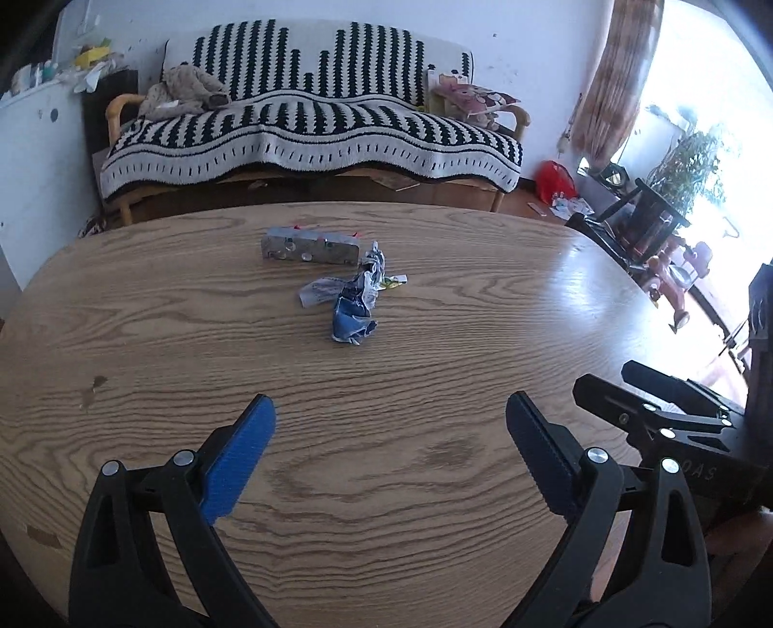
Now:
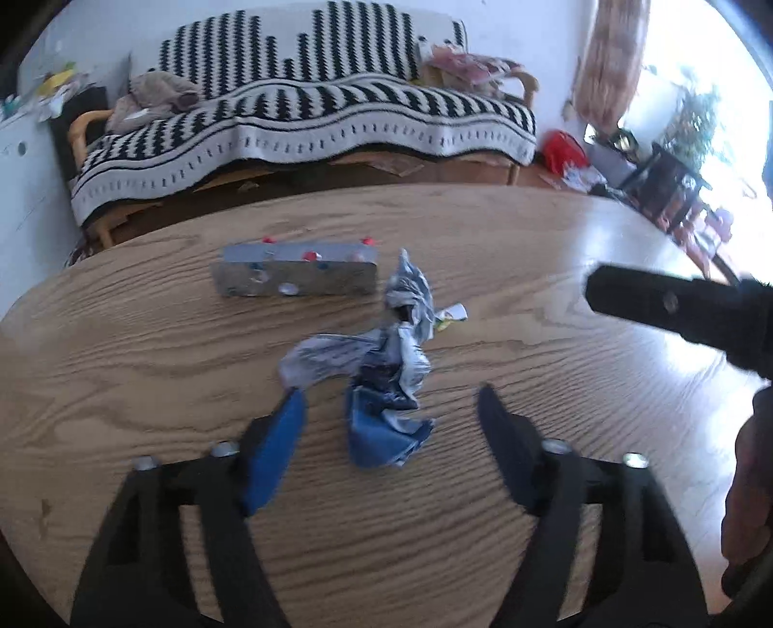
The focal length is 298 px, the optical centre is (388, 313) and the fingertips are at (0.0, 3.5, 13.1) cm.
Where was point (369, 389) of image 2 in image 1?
[346, 298]
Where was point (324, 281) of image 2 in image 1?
[328, 255]
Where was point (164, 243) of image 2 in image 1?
[214, 220]
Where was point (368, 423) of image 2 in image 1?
[344, 313]
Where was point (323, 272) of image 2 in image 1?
[328, 249]
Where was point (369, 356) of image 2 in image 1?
[348, 284]
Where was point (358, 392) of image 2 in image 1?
[340, 299]
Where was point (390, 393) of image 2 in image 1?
[356, 301]
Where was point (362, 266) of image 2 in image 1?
[351, 247]
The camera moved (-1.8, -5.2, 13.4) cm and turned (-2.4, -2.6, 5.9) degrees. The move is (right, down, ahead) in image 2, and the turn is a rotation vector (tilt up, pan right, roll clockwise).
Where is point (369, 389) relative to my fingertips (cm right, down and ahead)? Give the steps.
Same point in image 1: (346, 298)
Lens distortion: small
Without the rotation = (346, 298) rotated by (2.4, 2.6, -5.9) degrees = (358, 289)
Parallax in y = 289 − 389 = -100 px
Pixels from centre = 289 − 313 = -24 px
Depth = (focal length × move down − pixels from centre × move ahead) / parallax = (298 × (-5.2) − (-24) × 13.4) / (-100) = (-1549.6 − (-321.6)) / (-100) = -1228 / (-100) = 12.3 cm
Right of the camera = (x − centre x) × depth / focal length = (369 − 388) × 12.3 / 298 = -0.8 cm
Down from the camera = (y − centre y) × depth / focal length = (389 − 313) × 12.3 / 298 = 3.1 cm
Offset = (right, down, depth) − fingertips = (-0.8, 3.1, 12.3) − (0.0, 3.5, 13.1) = (-0.8, -0.4, -0.8) cm
Between the fingers? yes
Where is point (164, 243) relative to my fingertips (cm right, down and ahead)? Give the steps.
Same point in image 1: (214, 220)
Lens distortion: too large to triangulate
Depth by eye ≈ 22.8 cm
Right of the camera ≈ -22.2 cm
Down from the camera ≈ -7.0 cm
Offset = (right, down, depth) − fingertips = (-22.2, -7.0, 22.8) − (0.0, 3.5, 13.1) = (-22.2, -10.5, 9.7) cm
Between the fingers? no
